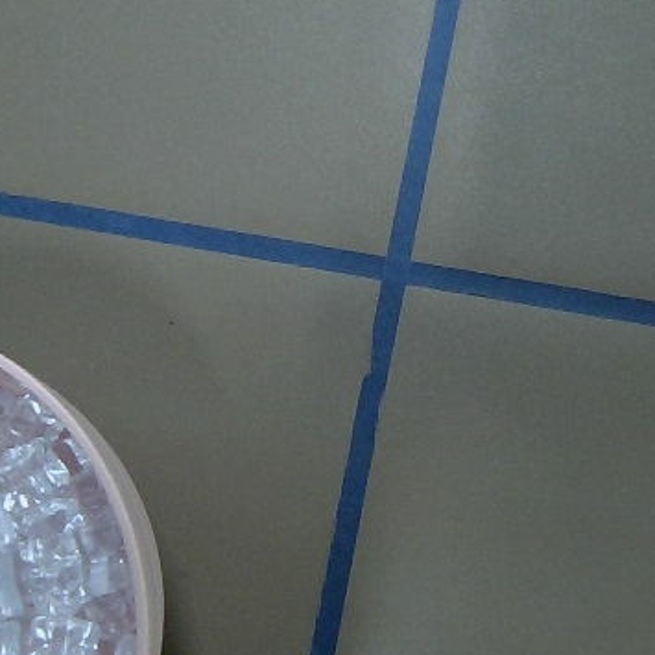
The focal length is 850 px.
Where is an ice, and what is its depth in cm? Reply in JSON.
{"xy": [61, 643], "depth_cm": 30.0}
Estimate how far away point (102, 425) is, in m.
0.362
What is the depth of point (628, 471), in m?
0.342
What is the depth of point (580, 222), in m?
0.352
